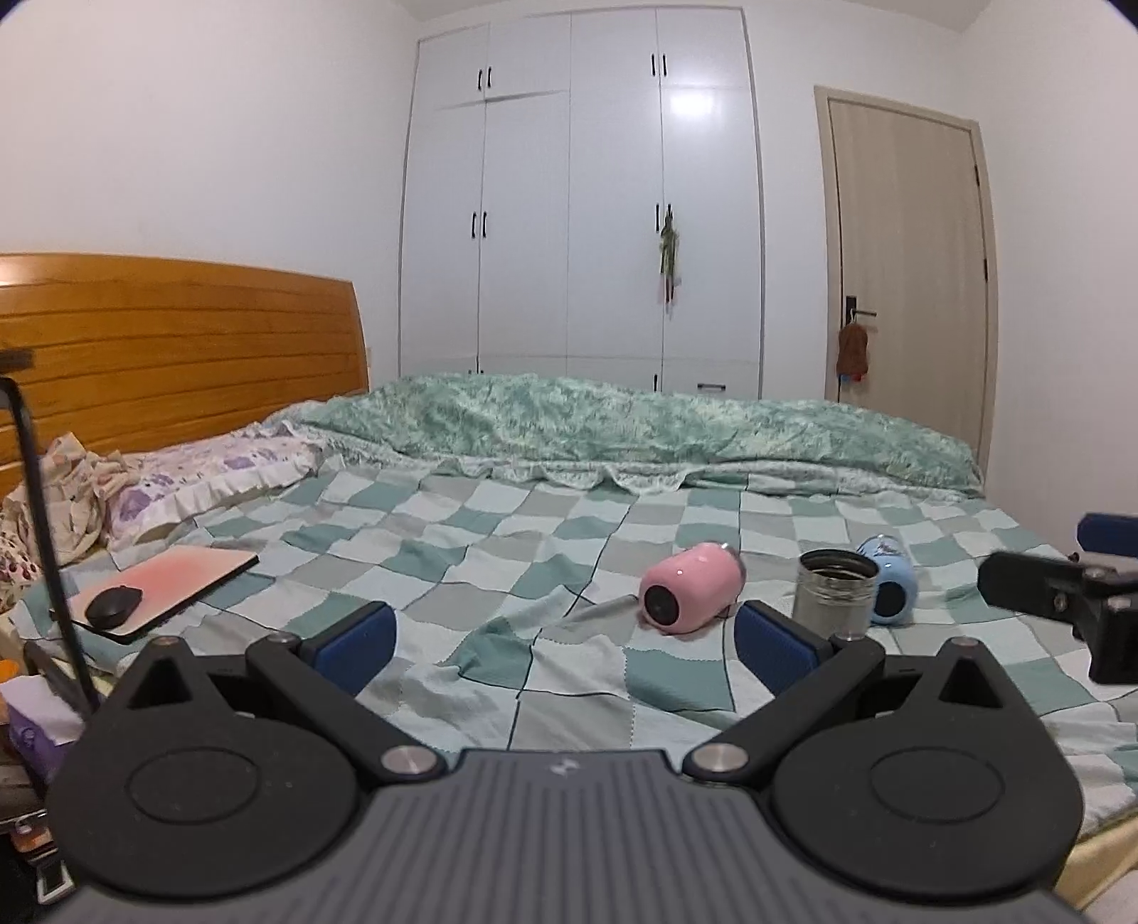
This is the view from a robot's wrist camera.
Prompt: Imagine arms parked at each side of the frame. Which arm, left or right, would need to stretch less to reach the wooden headboard near [178, 342]?
Response: left

Prompt: Suppose a depth sensor read the steel tumbler as exactly as far away as the pink cup, and the reading for the pink cup was accurate. Was the reading for the steel tumbler too low or too high?
Response: too high

